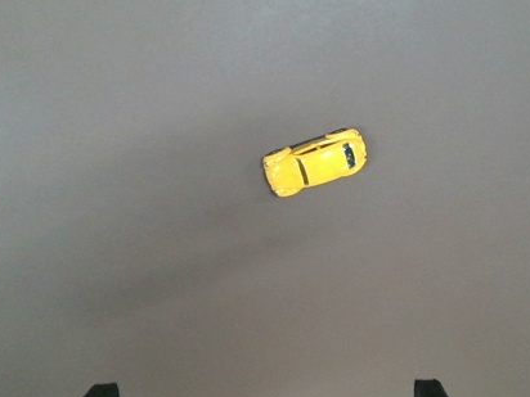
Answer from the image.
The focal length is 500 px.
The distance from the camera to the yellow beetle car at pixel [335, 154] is 0.495 m.
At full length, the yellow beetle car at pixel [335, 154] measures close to 0.106 m.
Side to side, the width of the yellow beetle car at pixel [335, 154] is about 0.046 m.
